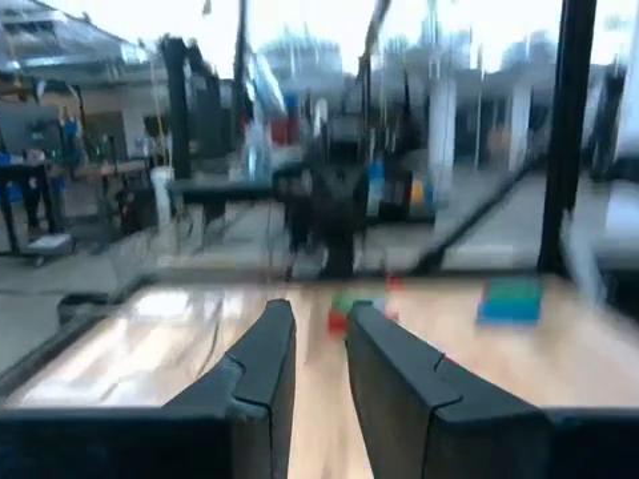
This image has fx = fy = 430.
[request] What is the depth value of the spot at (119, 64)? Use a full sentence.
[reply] The distance from the camera to the spot at (119, 64) comes out to 4230mm.
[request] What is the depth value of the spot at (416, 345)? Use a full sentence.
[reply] The distance from the camera to the spot at (416, 345) comes out to 81mm.
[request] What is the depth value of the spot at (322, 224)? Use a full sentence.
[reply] The distance from the camera to the spot at (322, 224) comes out to 744mm.
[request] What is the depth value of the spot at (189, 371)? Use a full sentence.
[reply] The distance from the camera to the spot at (189, 371) comes out to 458mm.
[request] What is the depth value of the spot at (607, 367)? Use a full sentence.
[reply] The distance from the camera to the spot at (607, 367) comes out to 458mm.
